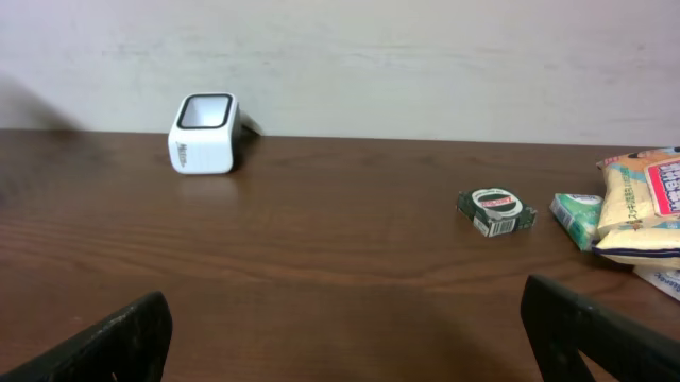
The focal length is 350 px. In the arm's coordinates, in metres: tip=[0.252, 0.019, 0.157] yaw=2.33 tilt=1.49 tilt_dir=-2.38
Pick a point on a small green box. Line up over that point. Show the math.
Small green box: at (492, 207)
Going straight down, the gripper lands: below the picture
Gap right in the picture ≈ 0.174 m
Gap up in the picture ≈ 0.263 m
Picture right, in the arm's axes = (cos(yaw), sin(yaw)) = (cos(2.33), sin(2.33)) = (-0.688, 0.725)
Picture up, in the arm's axes = (-sin(yaw), cos(yaw)) = (-0.725, -0.688)
Move = gap right × picture right + gap up × picture up = 0.174 × (-0.688, 0.725) + 0.263 × (-0.725, -0.688) = (-0.310, -0.055) m
Goal = tip + move = (0.252, 0.019) + (-0.310, -0.055) = (-0.058, -0.036) m
Distance to move = √((-0.310)² + (-0.055)²) = 0.315 m
Lined up already (within 0.02 m)? 0.315 ≥ 0.02, so no
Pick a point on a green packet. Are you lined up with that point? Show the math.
Green packet: at (577, 208)
Going straight down, the gripper lands: below the picture
Gap right in the picture ≈ 0.265 m
Gap up in the picture ≈ 0.256 m
Picture right, in the arm's axes = (cos(yaw), sin(yaw)) = (cos(2.33), sin(2.33)) = (-0.688, 0.725)
Picture up, in the arm's axes = (-sin(yaw), cos(yaw)) = (-0.725, -0.688)
Move = gap right × picture right + gap up × picture up = 0.265 × (-0.688, 0.725) + 0.256 × (-0.725, -0.688) = (-0.368, 0.016) m
Goal = tip + move = (0.252, 0.019) + (-0.368, 0.016) = (-0.116, 0.035) m
Distance to move = √((-0.368)² + 0.016²) = 0.368 m
Lined up (within 0.02 m)? 0.368 ≥ 0.02, so no
